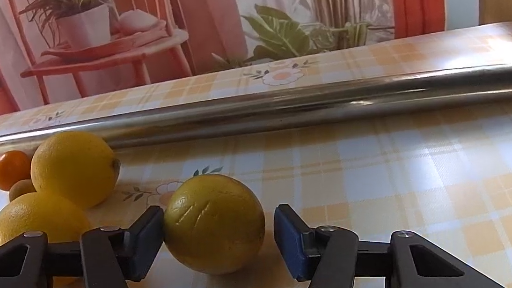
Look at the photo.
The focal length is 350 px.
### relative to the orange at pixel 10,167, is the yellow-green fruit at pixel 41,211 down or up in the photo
down

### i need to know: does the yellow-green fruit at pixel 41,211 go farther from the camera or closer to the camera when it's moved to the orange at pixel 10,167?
farther

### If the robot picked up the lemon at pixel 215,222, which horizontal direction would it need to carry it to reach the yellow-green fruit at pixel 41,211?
left

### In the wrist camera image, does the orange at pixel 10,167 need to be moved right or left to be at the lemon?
right

